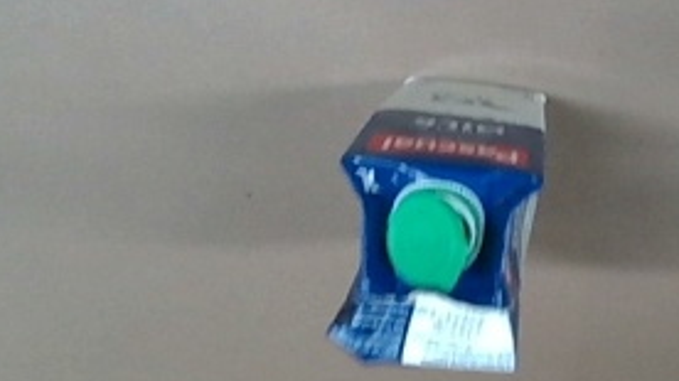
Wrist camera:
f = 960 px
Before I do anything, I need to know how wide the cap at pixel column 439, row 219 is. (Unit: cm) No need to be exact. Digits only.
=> 3
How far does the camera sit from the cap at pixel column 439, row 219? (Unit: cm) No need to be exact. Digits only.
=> 32
